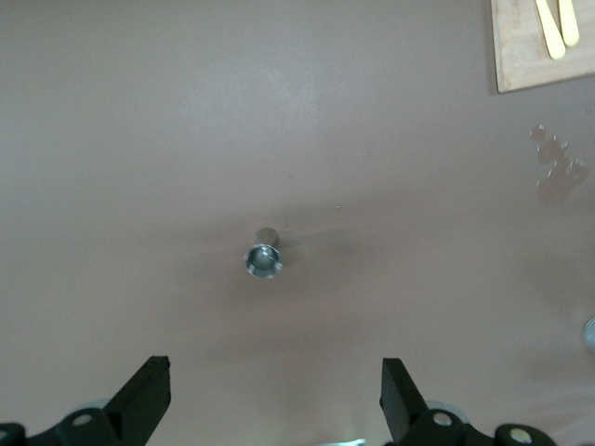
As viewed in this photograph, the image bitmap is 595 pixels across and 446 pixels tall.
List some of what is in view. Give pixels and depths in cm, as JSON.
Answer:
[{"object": "wooden cutting board", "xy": [521, 55], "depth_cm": 52.5}, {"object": "brown liquid spill", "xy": [558, 167], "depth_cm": 58.7}, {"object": "small metal jigger", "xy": [263, 259], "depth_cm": 58.1}]

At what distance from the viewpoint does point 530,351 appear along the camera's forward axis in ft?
2.199

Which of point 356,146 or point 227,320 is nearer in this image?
point 356,146

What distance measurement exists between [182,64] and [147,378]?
0.498m

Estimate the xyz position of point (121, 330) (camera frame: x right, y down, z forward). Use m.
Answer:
(-0.310, 0.179, 0.619)

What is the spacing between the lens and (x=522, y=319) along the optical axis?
25.70 inches

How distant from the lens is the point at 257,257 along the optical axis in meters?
0.583

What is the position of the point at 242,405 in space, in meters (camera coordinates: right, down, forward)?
(-0.108, 0.333, 0.667)

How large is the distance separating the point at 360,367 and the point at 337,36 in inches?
21.92

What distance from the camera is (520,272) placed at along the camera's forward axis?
63.0 cm

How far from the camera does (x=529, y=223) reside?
0.608 m

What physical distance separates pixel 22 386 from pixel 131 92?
0.551m

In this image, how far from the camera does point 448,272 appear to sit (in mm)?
623

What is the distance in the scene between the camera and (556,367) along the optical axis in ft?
2.236

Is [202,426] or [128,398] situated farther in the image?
[202,426]

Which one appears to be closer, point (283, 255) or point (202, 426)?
point (283, 255)

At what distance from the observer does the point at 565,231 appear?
61.5 centimetres

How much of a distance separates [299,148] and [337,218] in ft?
0.421
